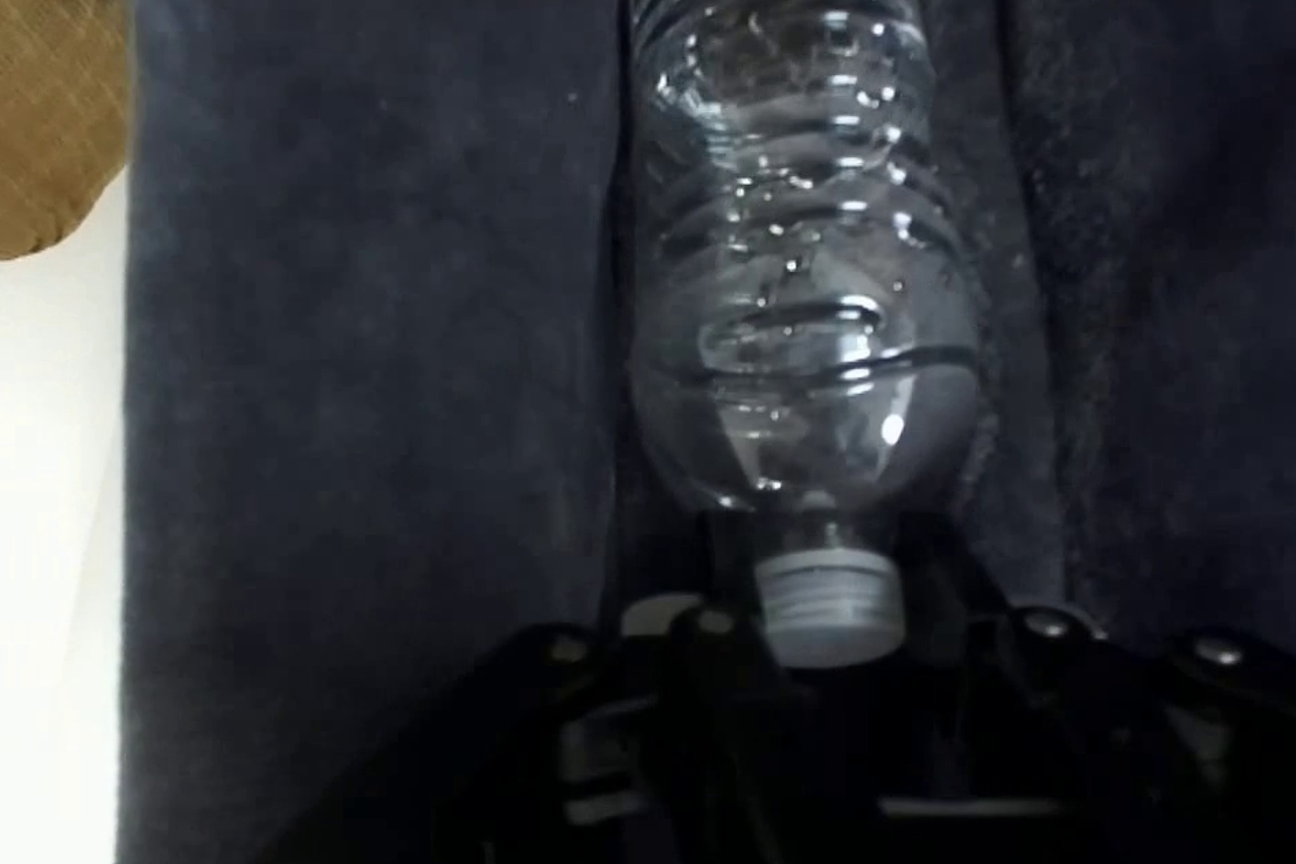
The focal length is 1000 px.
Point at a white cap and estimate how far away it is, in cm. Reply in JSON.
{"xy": [829, 607], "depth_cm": 15.1}
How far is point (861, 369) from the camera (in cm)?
15.5
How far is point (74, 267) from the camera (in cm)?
133.4
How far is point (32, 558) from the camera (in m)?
1.369
